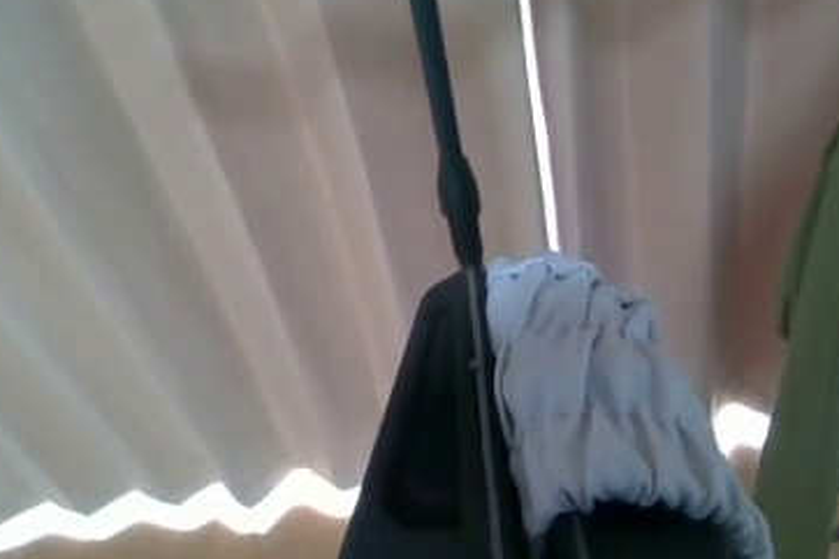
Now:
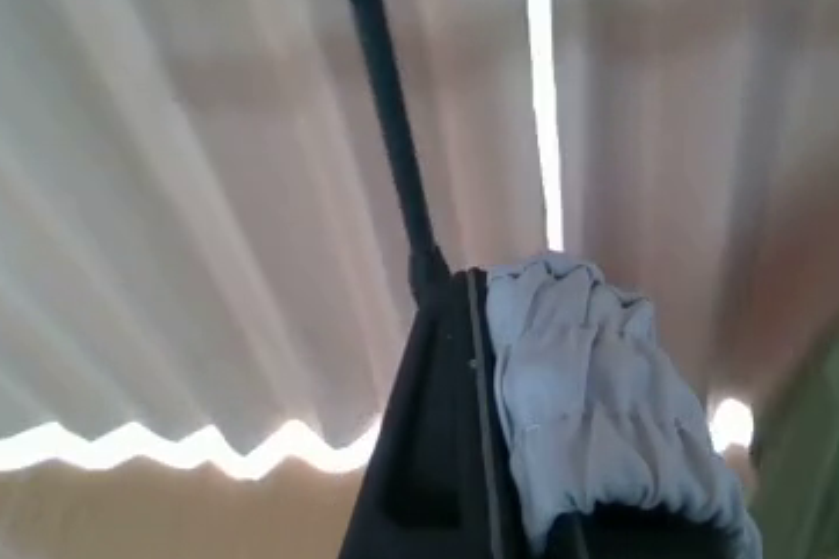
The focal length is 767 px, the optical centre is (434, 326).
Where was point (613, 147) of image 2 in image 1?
[600, 124]
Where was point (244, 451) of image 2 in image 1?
[250, 503]
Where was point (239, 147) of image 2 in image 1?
[250, 154]
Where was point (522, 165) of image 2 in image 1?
[518, 150]
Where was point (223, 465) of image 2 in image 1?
[229, 521]
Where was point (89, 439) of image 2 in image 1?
[87, 513]
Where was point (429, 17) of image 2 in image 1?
hidden
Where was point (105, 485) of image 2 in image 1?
[103, 557]
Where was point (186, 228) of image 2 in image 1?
[196, 248]
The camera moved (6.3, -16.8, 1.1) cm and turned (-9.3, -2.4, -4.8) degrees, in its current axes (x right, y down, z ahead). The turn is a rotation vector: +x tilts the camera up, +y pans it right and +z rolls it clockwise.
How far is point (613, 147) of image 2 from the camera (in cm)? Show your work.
Same point in image 1: (600, 124)
Lens distortion: small
Corrected for the turn = (600, 124) rotated by (9.3, 2.4, 4.8) degrees = (668, -2)
Disparity in y = -2 − 147 = -149 px
Pixels from centre = -2 − 326 = -328 px
Depth = (focal length × move down − pixels from centre × move ahead) / disparity = (767 × (-16.8) − (-328) × 1.1) / (-149) = (-12885.6 − (-360.8)) / (-149) = -12524.8 / (-149) = 84.1 cm
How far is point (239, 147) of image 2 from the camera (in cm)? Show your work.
Same point in image 1: (250, 154)
Lens distortion: small
Corrected for the turn = (250, 154) rotated by (9.3, 2.4, 4.8) degrees = (296, 5)
Disparity in y = 5 − 147 = -142 px
Pixels from centre = 5 − 326 = -321 px
Depth = (focal length × move down − pixels from centre × move ahead) / disparity = (767 × (-16.8) − (-321) × 1.1) / (-142) = (-12885.6 − (-353.1)) / (-142) = -12532.5 / (-142) = 88.3 cm
